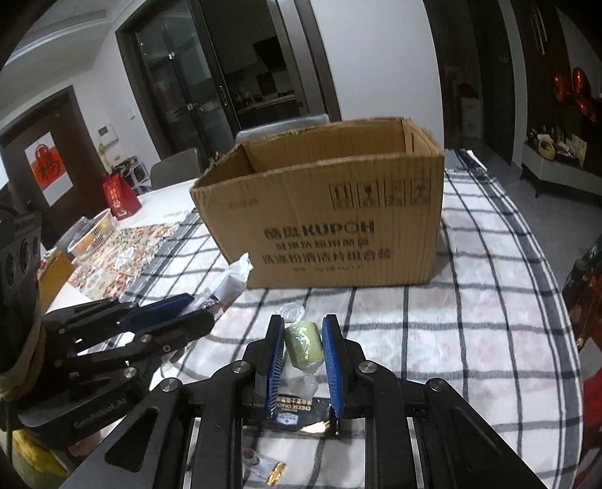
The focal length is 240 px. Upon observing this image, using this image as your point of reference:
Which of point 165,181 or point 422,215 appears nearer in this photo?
point 422,215

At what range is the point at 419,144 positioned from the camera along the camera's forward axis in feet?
0.707

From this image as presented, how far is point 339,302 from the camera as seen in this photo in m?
0.254

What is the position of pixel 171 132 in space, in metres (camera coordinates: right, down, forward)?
(-1.113, -0.987, 1.678)

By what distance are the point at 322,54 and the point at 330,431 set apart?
1.453 metres

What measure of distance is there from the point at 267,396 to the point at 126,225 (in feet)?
3.012

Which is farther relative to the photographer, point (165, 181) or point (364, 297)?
point (165, 181)

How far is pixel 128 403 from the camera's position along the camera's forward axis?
0.065 meters

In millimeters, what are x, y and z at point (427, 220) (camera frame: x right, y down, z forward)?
(108, -21, 183)

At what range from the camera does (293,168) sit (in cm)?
17.7

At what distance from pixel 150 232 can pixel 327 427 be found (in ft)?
2.093

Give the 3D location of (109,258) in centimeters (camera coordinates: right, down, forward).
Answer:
(-57.5, 3.4, 54.5)

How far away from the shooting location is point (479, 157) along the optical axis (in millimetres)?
1949

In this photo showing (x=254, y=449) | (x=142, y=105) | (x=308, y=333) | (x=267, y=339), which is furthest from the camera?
(x=142, y=105)

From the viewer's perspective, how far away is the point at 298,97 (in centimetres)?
142.7

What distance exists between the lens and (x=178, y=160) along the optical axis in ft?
2.818

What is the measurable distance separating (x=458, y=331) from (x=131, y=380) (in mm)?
257

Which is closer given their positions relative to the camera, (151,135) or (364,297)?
(364,297)

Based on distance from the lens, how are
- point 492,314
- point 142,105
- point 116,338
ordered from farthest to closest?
1. point 142,105
2. point 116,338
3. point 492,314

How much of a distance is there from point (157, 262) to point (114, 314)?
0.345m

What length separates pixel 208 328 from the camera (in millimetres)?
139

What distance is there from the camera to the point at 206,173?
239 millimetres

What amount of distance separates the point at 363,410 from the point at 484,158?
293.0 centimetres
